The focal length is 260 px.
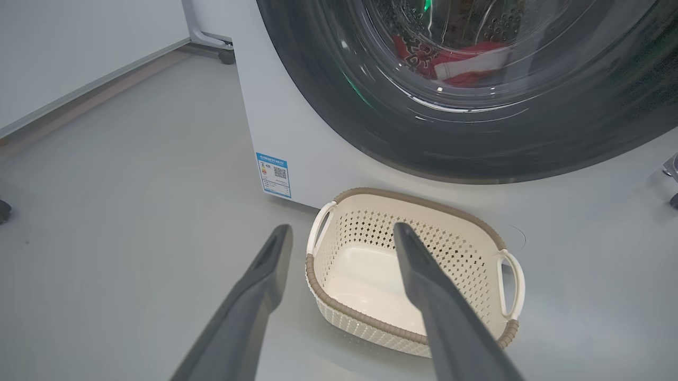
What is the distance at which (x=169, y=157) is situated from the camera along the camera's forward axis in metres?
0.533

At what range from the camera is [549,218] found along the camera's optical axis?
13.53 inches

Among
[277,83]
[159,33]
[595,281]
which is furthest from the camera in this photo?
[159,33]

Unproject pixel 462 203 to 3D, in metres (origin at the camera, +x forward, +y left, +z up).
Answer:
(0.371, -0.175, -0.029)

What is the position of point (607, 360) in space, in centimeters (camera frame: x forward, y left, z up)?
(38.0, -42.5, -28.1)

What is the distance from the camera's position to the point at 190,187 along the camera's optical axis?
0.492 meters

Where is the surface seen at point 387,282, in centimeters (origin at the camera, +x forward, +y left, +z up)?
(42.2, -7.9, -16.1)

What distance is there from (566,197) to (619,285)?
348 mm

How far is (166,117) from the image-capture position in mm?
617

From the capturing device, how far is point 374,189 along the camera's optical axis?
1.279 feet

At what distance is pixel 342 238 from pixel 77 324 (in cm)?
38.1

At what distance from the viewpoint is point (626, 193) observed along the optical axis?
28.5cm

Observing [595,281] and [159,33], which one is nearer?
[595,281]

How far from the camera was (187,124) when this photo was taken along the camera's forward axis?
1.987 feet

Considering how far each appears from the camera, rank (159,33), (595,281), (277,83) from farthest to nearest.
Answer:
(159,33), (595,281), (277,83)

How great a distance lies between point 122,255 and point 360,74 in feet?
1.450

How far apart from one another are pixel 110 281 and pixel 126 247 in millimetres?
55

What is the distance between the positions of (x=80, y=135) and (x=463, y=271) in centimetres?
82.8

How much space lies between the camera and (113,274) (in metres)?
0.369

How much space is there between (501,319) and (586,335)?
24.0 centimetres

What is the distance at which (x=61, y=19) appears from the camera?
0.535 metres

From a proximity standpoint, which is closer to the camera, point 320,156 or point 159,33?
point 320,156
